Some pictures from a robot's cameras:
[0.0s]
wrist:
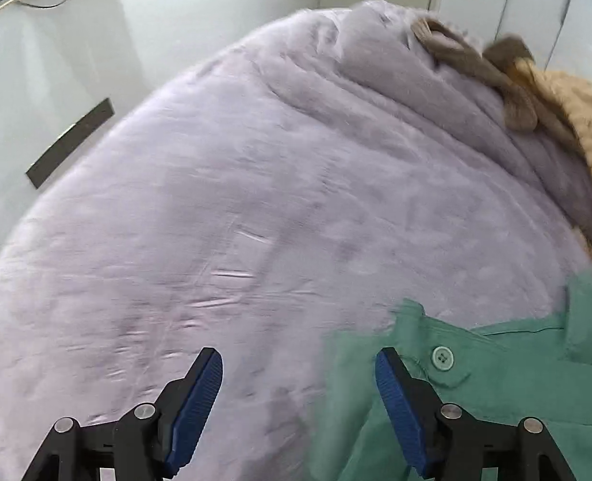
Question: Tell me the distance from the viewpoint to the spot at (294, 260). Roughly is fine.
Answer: Roughly 192 millimeters

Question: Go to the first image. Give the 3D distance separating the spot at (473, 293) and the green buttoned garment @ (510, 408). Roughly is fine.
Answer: Roughly 86 millimeters

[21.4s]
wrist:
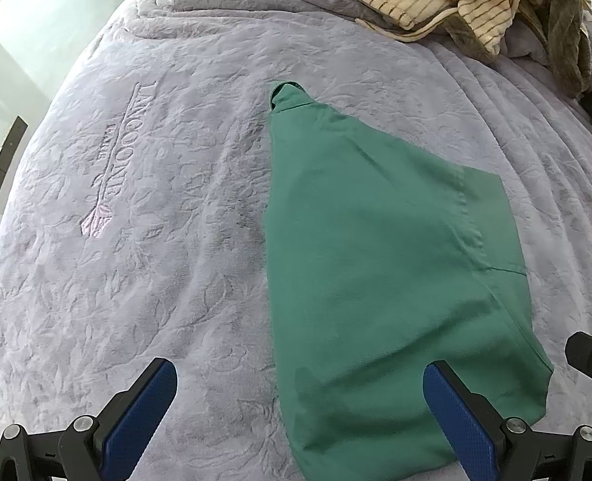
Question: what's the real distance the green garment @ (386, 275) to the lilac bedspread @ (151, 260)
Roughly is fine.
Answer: Roughly 213 millimeters

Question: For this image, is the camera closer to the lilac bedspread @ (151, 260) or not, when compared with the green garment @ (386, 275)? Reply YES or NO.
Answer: NO

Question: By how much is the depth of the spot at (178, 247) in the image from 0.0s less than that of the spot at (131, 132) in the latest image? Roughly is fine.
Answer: 140 millimeters

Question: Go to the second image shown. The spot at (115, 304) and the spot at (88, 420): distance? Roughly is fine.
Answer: Roughly 221 millimeters

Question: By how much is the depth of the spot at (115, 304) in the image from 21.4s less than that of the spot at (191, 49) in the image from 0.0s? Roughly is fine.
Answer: 718 millimeters

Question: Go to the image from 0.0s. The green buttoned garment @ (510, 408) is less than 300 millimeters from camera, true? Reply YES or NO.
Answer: YES

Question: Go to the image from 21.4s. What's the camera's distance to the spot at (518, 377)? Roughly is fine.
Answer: Roughly 180 millimeters

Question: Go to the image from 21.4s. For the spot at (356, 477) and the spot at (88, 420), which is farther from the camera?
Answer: The spot at (356, 477)

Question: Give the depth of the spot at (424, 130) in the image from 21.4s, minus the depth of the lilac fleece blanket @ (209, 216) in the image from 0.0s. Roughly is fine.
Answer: 119 millimeters

